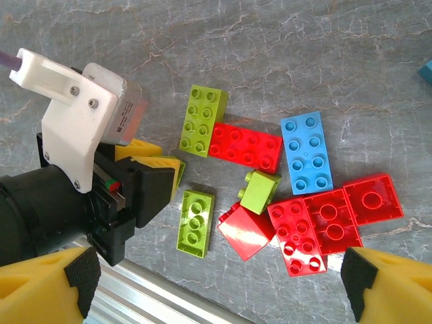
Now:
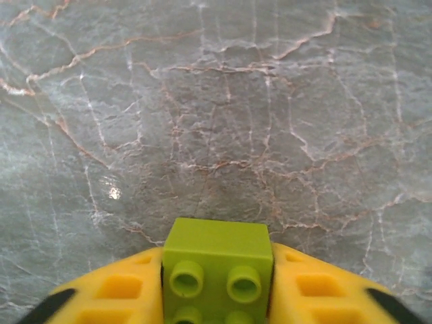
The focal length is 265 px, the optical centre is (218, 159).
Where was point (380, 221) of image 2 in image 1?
[266, 80]
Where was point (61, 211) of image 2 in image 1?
[163, 94]
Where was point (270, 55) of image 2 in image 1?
[225, 31]
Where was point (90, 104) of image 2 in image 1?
[175, 55]
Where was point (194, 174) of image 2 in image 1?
[204, 73]
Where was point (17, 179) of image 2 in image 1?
[151, 84]
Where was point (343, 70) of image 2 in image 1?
[246, 31]
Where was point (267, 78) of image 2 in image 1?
[224, 38]
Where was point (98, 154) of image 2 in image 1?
[176, 71]
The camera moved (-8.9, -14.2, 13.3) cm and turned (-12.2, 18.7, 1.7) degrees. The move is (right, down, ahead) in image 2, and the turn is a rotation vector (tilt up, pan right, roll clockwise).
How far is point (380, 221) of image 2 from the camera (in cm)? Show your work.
In image 1: (266, 80)
Lens distortion: small
With the camera's turn undone = (266, 80) rotated by (12.2, -18.7, -1.7) degrees = (175, 13)
Parallax in y = 13 - 221 = -208 px
Pixels from centre = 13 - 159 = -146 px
Depth = (focal length * move down - pixels from centre * move ahead) / parallax = (265 * (-14.2) - (-146) * 13.3) / (-208) = (-3763 - (-1941.8)) / (-208) = -1821.2 / (-208) = 8.8 cm
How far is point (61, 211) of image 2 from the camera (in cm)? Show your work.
In image 1: (163, 94)
Lens distortion: small
With the camera's turn undone = (163, 94) rotated by (12.2, -18.7, -1.7) degrees = (49, 18)
Parallax in y = 18 - 211 = -193 px
Pixels from centre = 18 - 159 = -141 px
Depth = (focal length * move down - pixels from centre * move ahead) / parallax = (265 * (-14.2) - (-141) * 13.3) / (-193) = (-3763 - (-1875.3)) / (-193) = -1887.7 / (-193) = 9.8 cm
